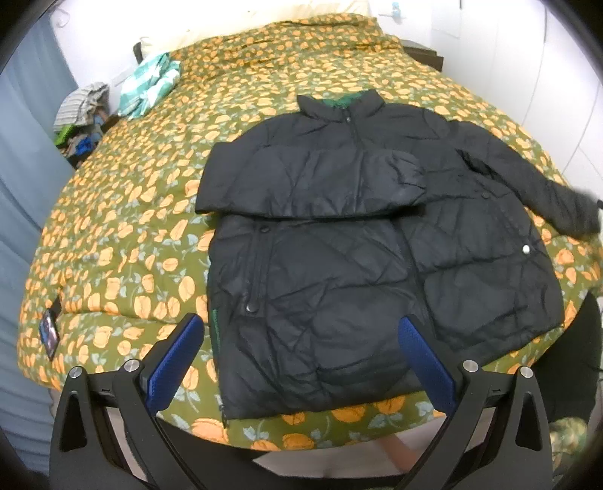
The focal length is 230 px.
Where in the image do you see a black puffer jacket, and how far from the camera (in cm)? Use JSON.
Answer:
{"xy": [339, 264], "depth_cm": 27.1}

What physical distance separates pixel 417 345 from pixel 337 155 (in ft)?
1.14

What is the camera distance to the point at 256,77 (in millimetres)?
821

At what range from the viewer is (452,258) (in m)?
0.25

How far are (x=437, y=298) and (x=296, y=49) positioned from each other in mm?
1329

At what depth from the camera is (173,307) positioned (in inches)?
12.13

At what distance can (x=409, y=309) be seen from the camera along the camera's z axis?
0.745 feet

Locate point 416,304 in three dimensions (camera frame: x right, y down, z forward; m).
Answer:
(0.131, 0.063, 0.230)

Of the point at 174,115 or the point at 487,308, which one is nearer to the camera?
the point at 487,308

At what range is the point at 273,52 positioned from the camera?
0.93 m

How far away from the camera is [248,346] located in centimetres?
23.4

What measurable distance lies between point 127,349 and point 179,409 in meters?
0.12

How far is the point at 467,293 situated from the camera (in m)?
0.21

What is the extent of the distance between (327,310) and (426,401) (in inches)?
6.37

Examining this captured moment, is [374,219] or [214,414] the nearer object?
[214,414]

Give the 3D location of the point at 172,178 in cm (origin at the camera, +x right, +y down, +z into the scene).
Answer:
(-29.1, -16.1, 46.5)

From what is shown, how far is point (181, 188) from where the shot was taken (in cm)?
43.9

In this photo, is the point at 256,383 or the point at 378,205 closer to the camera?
the point at 256,383
